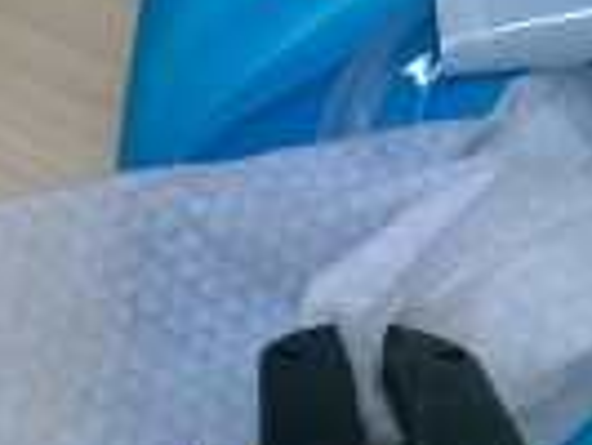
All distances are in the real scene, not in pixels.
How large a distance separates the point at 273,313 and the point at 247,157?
0.027 m

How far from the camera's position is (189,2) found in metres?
0.166

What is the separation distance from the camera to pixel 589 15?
0.499 feet

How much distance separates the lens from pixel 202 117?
0.156 meters

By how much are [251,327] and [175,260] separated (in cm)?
1.4

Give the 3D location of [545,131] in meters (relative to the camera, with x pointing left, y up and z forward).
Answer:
(-0.037, 0.013, 0.148)

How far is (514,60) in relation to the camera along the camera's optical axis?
0.505 ft

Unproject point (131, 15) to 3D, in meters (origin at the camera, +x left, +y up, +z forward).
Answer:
(0.041, 0.050, 0.245)

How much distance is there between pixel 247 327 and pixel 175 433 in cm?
1.7

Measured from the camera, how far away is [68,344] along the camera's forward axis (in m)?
0.130

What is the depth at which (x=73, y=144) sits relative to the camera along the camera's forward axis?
21.6 cm

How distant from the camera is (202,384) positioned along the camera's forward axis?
126 mm

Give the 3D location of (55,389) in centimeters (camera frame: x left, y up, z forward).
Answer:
(3.2, -2.2, 12.8)

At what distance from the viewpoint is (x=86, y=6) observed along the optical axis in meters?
0.245

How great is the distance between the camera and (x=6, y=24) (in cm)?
23.8

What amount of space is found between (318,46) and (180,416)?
0.066 m
